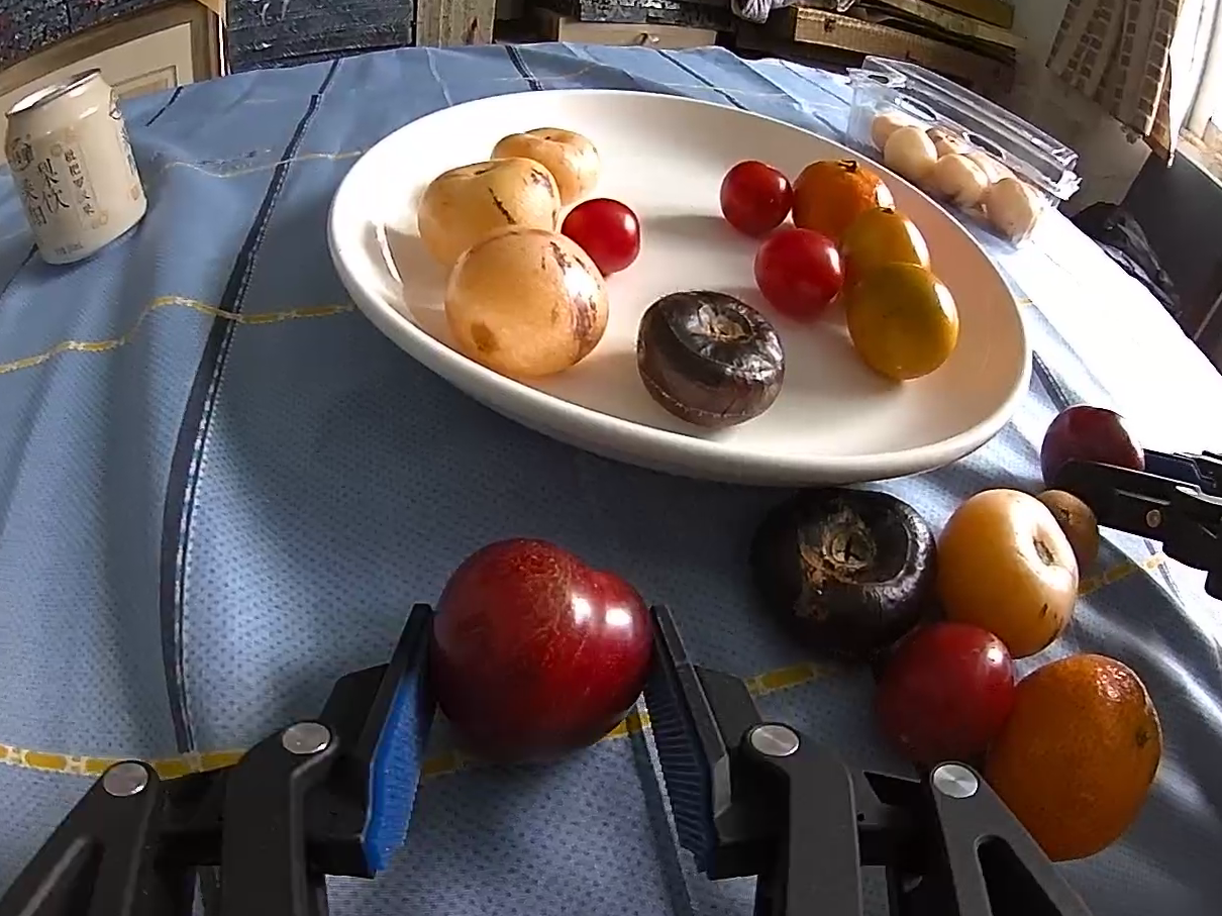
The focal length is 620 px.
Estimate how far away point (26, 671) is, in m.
0.112
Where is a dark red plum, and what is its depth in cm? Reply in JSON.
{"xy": [540, 651], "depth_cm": 9.5}
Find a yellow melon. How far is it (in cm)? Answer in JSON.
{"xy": [1007, 571], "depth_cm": 11.1}
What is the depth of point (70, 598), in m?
0.126
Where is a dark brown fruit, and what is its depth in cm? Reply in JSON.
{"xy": [709, 355], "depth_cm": 15.1}
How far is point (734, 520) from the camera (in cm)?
15.4
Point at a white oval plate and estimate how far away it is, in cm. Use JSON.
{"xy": [975, 404], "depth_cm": 15.4}
